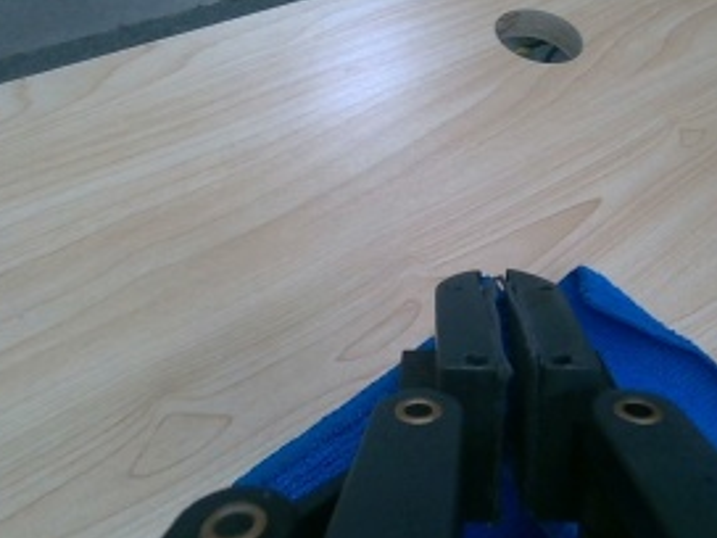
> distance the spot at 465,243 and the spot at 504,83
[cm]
10.7
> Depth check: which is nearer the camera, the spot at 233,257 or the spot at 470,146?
spot at 233,257
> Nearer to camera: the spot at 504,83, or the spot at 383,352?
spot at 383,352
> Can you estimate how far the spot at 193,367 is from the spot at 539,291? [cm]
12.2
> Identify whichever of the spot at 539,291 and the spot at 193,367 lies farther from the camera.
spot at 193,367
